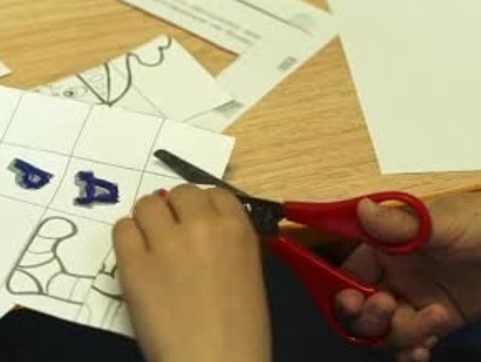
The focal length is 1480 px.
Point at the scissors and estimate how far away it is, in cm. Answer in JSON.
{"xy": [314, 220], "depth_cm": 70.7}
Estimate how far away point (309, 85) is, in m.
0.771
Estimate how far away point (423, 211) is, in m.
0.716
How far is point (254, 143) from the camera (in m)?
0.748
